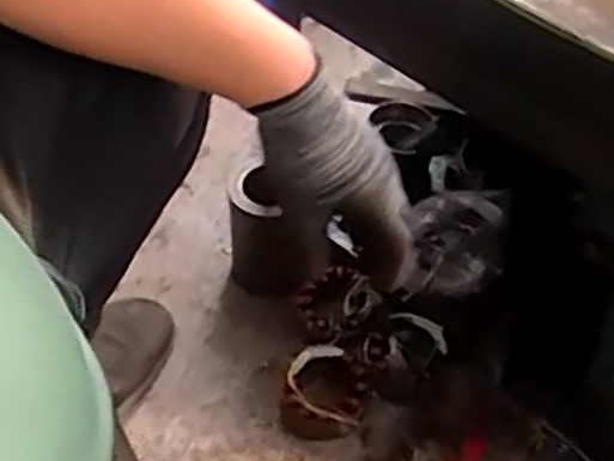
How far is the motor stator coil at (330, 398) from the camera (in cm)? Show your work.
Endpoints: (325, 344), (324, 441)
Physical size: about 9.4 cm
Size in the image = sqrt((325 - 324)^2 + (441 - 344)^2) = 97 px
Focal length: about 880 px
Distance = focal length * physical size / size in the image = 880 * 9.4 / 97 = 85.3 cm
